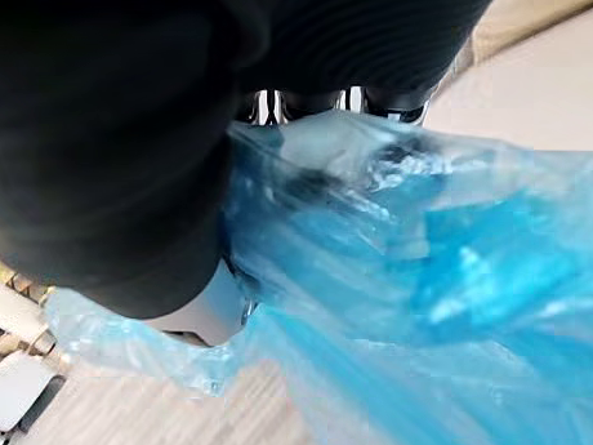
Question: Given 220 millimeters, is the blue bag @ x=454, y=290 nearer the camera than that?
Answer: Yes.

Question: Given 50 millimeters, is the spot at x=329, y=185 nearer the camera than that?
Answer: No.

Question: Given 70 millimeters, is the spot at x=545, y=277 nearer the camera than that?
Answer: No.

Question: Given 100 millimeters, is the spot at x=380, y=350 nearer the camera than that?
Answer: No.

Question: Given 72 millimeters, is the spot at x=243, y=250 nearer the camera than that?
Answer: No.

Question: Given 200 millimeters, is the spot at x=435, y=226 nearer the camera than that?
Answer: Yes.

